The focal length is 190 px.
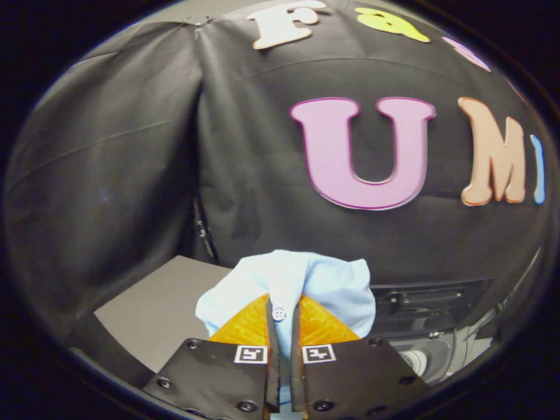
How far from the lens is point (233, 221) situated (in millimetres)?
588

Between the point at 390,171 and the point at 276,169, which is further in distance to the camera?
the point at 276,169

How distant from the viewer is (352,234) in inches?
18.77

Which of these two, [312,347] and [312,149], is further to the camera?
[312,149]

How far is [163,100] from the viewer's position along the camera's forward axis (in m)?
0.368

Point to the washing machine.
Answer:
(434, 332)

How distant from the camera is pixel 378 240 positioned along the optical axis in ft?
1.486

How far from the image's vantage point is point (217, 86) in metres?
0.437

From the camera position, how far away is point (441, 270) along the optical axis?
1.289ft

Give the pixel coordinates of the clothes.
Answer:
(312, 280)

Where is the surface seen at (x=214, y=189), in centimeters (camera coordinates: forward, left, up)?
(56.7, 20.4, 7.3)

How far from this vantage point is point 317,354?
0.056 m

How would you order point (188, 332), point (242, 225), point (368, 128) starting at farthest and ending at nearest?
point (242, 225) > point (368, 128) > point (188, 332)

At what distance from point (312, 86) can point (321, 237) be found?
46.0cm

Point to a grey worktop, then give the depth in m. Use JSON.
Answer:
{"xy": [155, 315], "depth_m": 0.241}

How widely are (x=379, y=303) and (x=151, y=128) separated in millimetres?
701

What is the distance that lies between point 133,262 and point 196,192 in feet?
1.071

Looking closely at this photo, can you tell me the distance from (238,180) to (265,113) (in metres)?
0.230

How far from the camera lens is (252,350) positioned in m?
0.059

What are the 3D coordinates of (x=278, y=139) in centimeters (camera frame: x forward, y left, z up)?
(45.6, 0.5, 20.7)
